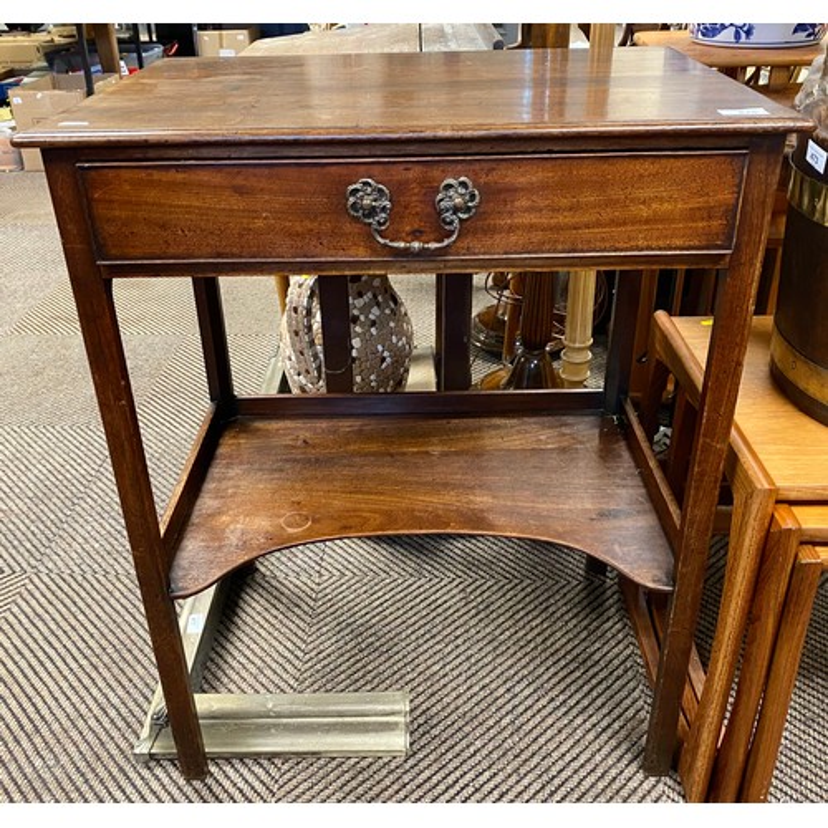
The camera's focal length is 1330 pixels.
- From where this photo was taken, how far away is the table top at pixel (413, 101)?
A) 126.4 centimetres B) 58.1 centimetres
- A)
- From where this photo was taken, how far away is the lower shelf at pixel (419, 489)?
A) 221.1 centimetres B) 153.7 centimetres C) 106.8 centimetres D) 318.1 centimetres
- B)
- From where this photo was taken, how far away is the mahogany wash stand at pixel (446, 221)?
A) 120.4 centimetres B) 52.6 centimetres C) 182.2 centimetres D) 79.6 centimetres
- A)
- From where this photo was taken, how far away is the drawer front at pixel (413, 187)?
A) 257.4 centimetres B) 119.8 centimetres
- B)
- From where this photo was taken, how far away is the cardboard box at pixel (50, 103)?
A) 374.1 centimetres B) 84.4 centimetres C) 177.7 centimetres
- A)
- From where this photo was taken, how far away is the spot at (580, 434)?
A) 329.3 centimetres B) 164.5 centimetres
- B)
